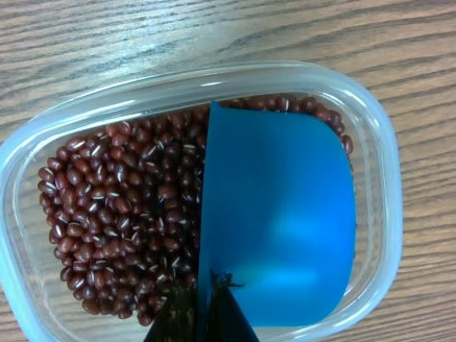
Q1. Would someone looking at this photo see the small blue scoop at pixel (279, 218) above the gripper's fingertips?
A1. yes

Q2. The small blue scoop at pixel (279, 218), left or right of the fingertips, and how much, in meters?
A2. right 0.022 m

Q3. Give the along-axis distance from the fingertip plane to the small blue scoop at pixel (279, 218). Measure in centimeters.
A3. roughly 2.0 cm

